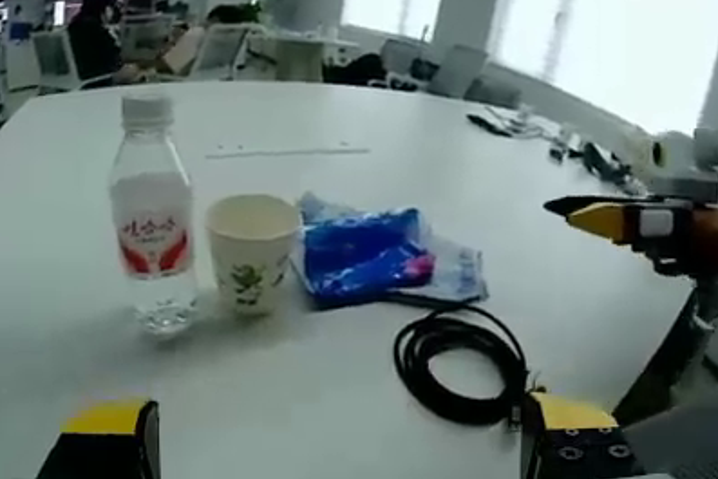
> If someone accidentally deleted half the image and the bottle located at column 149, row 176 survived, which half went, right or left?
Right.
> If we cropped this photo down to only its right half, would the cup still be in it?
No.
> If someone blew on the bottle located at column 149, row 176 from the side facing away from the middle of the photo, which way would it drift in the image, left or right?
Right.
